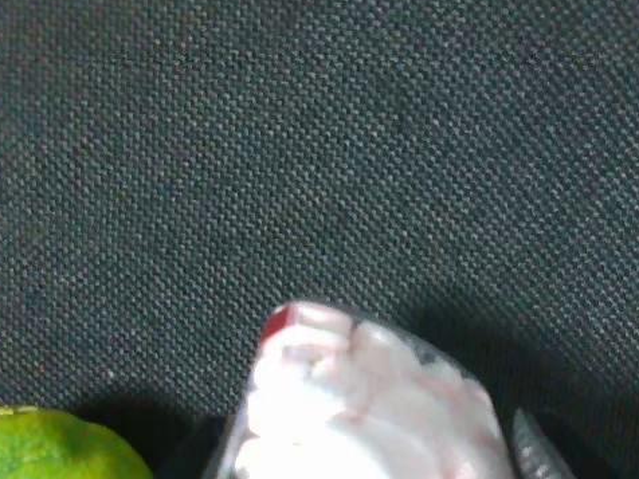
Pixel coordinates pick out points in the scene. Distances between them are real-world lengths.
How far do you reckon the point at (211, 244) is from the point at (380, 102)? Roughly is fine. That's roughly 5 centimeters.
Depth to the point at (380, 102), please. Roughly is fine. I'd say 17 centimeters.
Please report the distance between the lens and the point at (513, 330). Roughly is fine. Estimated at 18 centimeters.
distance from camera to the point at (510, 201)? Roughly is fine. I'd say 17 centimeters.
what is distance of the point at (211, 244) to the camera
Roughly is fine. That's 18 centimeters.
